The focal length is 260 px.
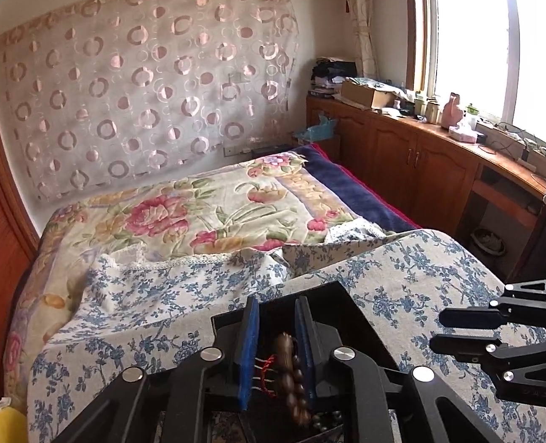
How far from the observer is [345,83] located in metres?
1.628

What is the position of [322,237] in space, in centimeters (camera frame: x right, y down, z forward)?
(16.0, 5.1, 82.5)

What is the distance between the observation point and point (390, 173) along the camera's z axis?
1494 millimetres

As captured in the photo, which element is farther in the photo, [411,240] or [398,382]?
[411,240]

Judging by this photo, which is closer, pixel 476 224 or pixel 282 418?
pixel 282 418

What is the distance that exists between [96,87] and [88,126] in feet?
0.919

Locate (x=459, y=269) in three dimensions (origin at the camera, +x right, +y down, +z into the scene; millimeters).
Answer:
(286, 68, 318)

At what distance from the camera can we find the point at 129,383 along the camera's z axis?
5.6 cm

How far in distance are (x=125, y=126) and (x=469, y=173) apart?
83.73 inches

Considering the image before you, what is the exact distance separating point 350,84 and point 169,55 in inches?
50.31

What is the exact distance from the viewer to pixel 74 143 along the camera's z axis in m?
1.399

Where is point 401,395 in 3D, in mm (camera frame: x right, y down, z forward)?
(40, 53, 59)

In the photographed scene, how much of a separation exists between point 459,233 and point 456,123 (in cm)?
61.5

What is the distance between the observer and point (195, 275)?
689mm

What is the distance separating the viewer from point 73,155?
56.57 inches

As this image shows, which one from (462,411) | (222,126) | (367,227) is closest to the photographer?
(462,411)

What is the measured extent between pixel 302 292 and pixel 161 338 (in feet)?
0.548

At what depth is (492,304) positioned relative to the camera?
0.459 feet

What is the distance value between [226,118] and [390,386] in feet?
6.668

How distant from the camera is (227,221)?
0.939 meters

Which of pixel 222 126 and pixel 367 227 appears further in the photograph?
pixel 222 126

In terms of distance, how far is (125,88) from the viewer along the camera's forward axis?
140.8cm

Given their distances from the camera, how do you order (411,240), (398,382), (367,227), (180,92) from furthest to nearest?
(180,92), (367,227), (411,240), (398,382)
